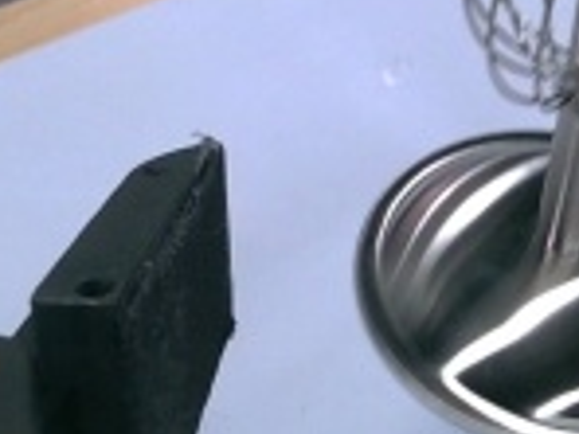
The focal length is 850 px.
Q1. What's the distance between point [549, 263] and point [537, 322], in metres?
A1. 0.023

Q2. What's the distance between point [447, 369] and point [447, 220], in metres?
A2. 0.064

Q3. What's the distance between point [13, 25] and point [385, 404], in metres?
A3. 0.308

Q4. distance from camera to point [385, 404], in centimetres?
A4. 28.0

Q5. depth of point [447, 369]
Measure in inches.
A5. 11.1

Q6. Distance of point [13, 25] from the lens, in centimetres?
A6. 46.8

